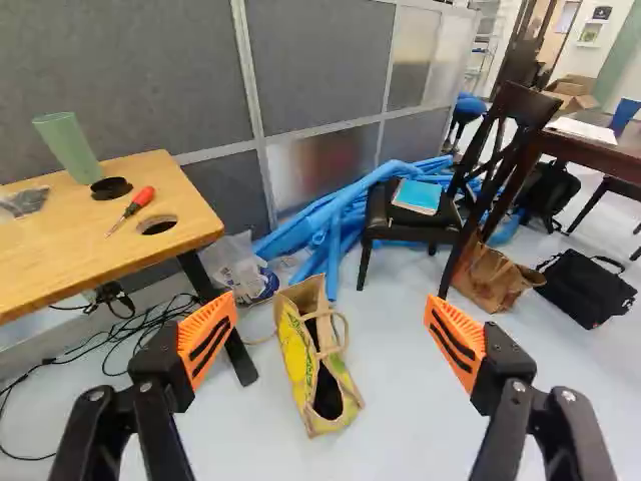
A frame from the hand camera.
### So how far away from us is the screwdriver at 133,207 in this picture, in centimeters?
53.2 centimeters

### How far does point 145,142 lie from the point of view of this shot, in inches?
33.8 inches

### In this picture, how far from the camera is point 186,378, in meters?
0.118 meters

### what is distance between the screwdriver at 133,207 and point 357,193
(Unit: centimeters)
88.3 centimeters

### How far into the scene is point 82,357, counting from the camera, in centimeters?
99.5 centimeters

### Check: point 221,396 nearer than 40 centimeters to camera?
no

